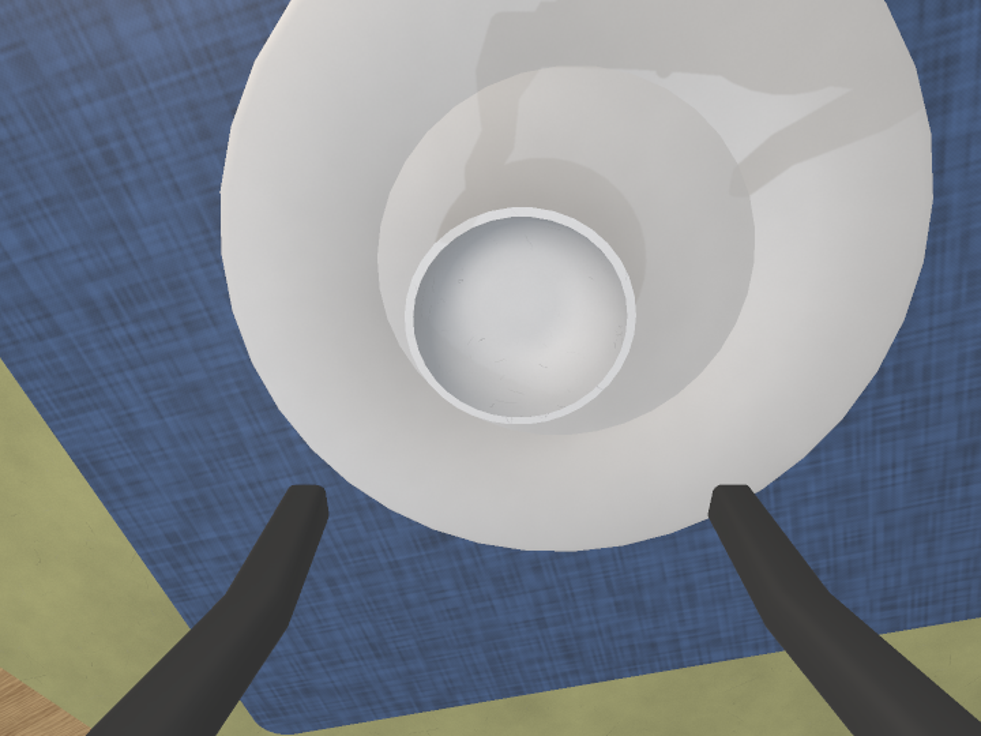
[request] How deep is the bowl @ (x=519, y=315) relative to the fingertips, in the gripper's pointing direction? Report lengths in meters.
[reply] Roughly 0.113 m ahead of the tips.
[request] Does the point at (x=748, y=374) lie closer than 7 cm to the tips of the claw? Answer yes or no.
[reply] No.
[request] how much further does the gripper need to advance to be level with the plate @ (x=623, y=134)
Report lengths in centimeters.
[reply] 11.7 cm along the approach axis.
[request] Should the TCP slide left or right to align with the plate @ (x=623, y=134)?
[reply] Pretty sure it's right.
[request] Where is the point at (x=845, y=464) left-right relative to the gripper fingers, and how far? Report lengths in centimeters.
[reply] 15.5 cm right, more or less.
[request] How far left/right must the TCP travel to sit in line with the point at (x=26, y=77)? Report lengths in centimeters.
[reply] I'd say 16.5 cm left.
